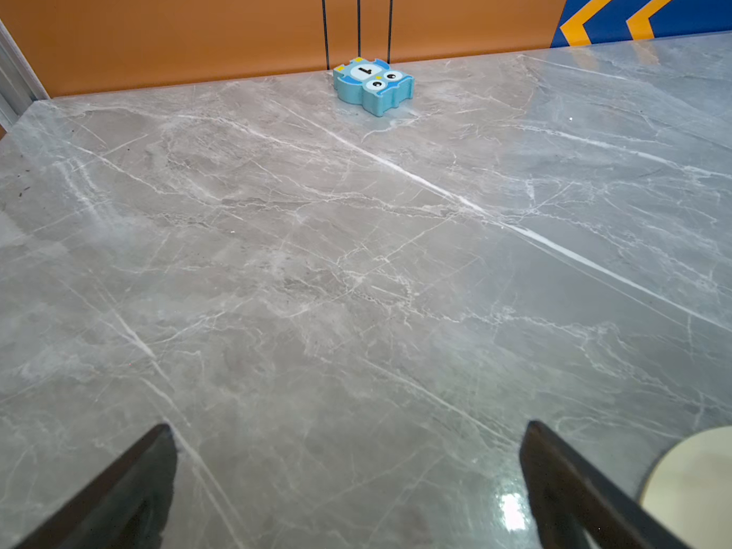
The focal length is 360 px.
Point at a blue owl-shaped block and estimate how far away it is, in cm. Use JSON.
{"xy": [369, 85], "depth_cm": 32.0}
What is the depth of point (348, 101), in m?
0.335
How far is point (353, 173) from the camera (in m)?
0.269
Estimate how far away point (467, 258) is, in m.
0.215
